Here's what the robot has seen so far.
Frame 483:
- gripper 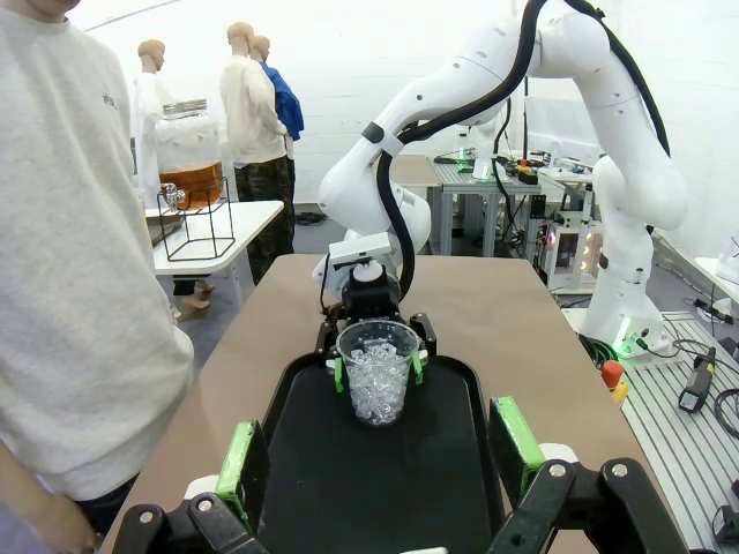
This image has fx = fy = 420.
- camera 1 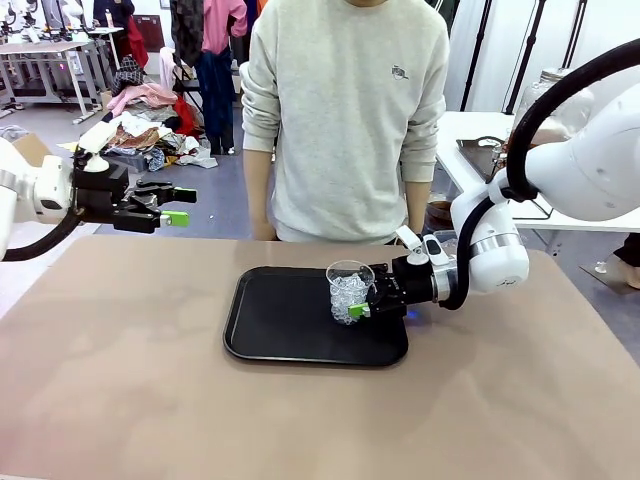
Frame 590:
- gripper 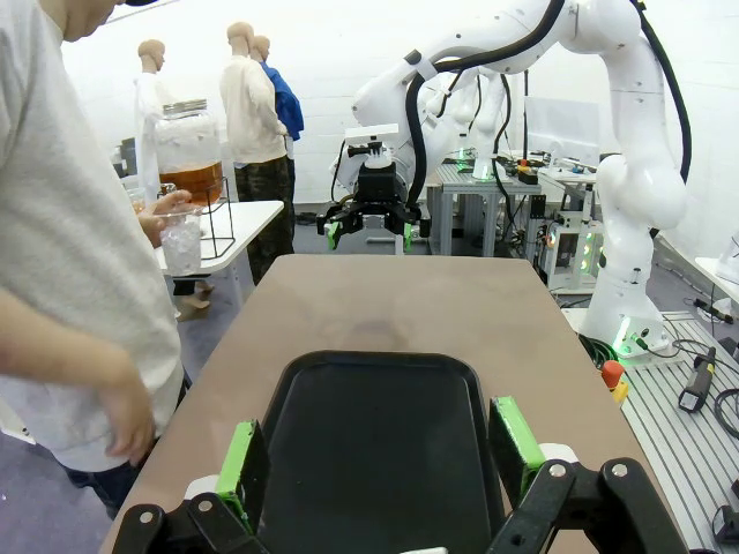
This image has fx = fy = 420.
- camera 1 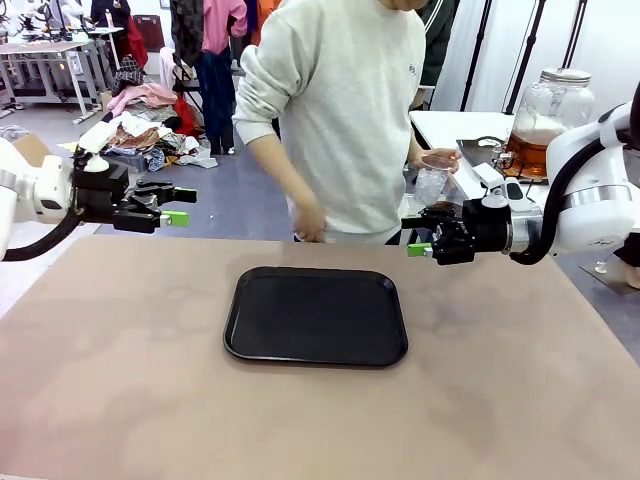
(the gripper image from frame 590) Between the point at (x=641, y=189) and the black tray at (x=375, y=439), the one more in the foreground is the black tray at (x=375, y=439).
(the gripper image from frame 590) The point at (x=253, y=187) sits 222.8 cm from the camera.
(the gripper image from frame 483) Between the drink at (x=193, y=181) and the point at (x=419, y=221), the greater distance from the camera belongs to the drink at (x=193, y=181).
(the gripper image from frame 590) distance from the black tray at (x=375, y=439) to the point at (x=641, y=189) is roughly 60.9 cm
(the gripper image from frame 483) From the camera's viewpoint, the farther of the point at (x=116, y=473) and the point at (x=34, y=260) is the point at (x=116, y=473).
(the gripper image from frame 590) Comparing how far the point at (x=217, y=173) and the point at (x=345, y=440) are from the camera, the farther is the point at (x=217, y=173).
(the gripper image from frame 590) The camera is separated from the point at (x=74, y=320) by 38.9 cm.
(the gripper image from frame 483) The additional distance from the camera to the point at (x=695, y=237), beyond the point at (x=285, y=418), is 215.4 cm.
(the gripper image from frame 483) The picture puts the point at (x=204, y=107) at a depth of 85.0 cm.
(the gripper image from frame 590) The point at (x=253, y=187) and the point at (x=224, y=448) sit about 202.4 cm from each other.
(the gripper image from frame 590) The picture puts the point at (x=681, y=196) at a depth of 58.4 cm.
